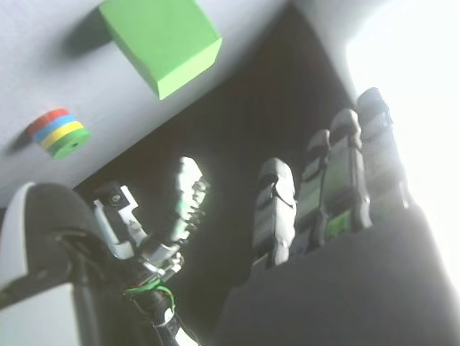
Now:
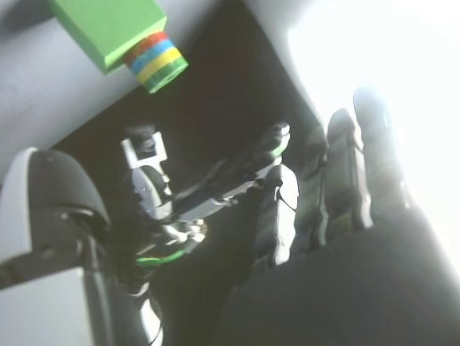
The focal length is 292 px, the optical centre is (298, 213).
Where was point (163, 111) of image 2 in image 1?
[218, 123]
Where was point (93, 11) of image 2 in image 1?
[148, 34]
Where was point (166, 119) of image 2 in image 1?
[221, 132]
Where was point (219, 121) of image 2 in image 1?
[271, 134]
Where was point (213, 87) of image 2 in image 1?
[266, 101]
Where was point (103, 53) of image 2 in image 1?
[156, 78]
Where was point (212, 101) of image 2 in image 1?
[265, 114]
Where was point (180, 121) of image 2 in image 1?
[233, 134]
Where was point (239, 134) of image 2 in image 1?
[290, 147]
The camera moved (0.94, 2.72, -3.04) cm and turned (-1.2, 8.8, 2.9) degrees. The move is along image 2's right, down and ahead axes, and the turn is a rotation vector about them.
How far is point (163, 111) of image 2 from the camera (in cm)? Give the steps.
Match in image 1: (218, 123)
Lens distortion: small
Corrected for the turn = (218, 123) rotated by (1.2, -8.8, -2.9) degrees = (161, 116)
Disparity in y = 116 - 111 = 5 px, too small to triangulate
Depth: about 85.0 cm
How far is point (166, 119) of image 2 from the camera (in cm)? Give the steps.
Match in image 1: (221, 132)
Lens distortion: small
Corrected for the turn = (221, 132) rotated by (1.2, -8.8, -2.9) degrees = (165, 126)
Disparity in y = 126 - 119 = 7 px, too small to triangulate
Depth: about 85.5 cm
